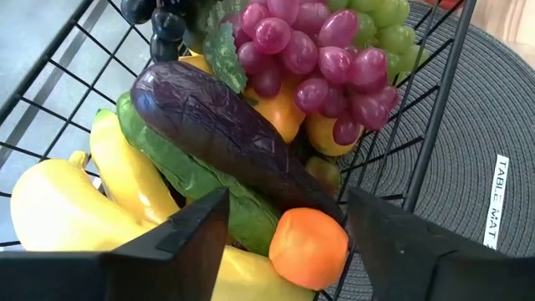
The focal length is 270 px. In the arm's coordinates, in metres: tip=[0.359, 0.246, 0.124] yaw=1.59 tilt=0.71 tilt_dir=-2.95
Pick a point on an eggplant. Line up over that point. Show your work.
Eggplant: at (226, 137)
Where the gripper would land: (299, 212)
Offset right in the image ≈ -0.033 m
Offset up in the image ≈ 0.035 m
Image right, in the arm's axes = (cos(yaw), sin(yaw)) = (cos(1.59), sin(1.59)) = (-0.019, 1.000)
Image up, in the arm's axes = (-sin(yaw), cos(yaw)) = (-1.000, -0.019)
Move = offset right * image right + offset up * image up = -0.033 * (-0.019, 1.000) + 0.035 * (-1.000, -0.019) = (-0.034, -0.034) m
Target = tip + move = (0.359, 0.246) + (-0.034, -0.034) = (0.325, 0.212) m
Distance to move = sqrt((-0.034)^2 + (-0.034)^2) = 0.048 m
Already lined up (within 0.02 m)? 0.048 >= 0.02, so no
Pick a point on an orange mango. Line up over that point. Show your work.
Orange mango: at (309, 249)
Where the gripper would land: (299, 212)
Offset right in the image ≈ 0.005 m
Offset up in the image ≈ -0.018 m
Image right, in the arm's axes = (cos(yaw), sin(yaw)) = (cos(1.59), sin(1.59)) = (-0.019, 1.000)
Image up, in the arm's axes = (-sin(yaw), cos(yaw)) = (-1.000, -0.019)
Move = offset right * image right + offset up * image up = 0.005 * (-0.019, 1.000) + (-0.018) * (-1.000, -0.019) = (0.018, 0.005) m
Target = tip + move = (0.359, 0.246) + (0.018, 0.005) = (0.377, 0.251) m
Distance to move = sqrt(0.018^2 + 0.005^2) = 0.019 m
Already lined up (within 0.02 m)? 0.019 < 0.02, so yes
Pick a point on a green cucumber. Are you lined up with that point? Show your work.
Green cucumber: at (196, 170)
Where the gripper would land: (299, 212)
Offset right in the image ≈ -0.058 m
Offset up in the image ≈ 0.025 m
Image right, in the arm's axes = (cos(yaw), sin(yaw)) = (cos(1.59), sin(1.59)) = (-0.019, 1.000)
Image up, in the arm's axes = (-sin(yaw), cos(yaw)) = (-1.000, -0.019)
Move = offset right * image right + offset up * image up = -0.058 * (-0.019, 1.000) + 0.025 * (-1.000, -0.019) = (-0.024, -0.058) m
Target = tip + move = (0.359, 0.246) + (-0.024, -0.058) = (0.335, 0.188) m
Distance to move = sqrt((-0.024)^2 + (-0.058)^2) = 0.063 m
Lined up (within 0.02 m)? 0.063 >= 0.02, so no
